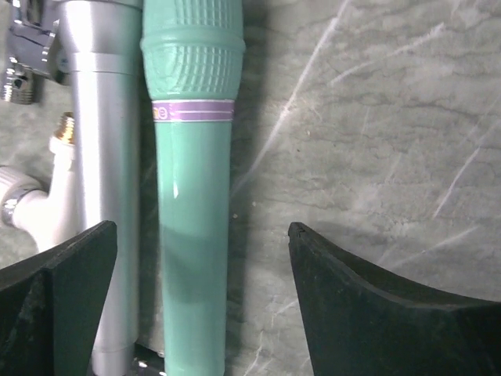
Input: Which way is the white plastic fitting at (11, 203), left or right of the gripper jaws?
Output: left
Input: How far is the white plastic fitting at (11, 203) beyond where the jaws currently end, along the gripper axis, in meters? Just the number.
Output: 0.043
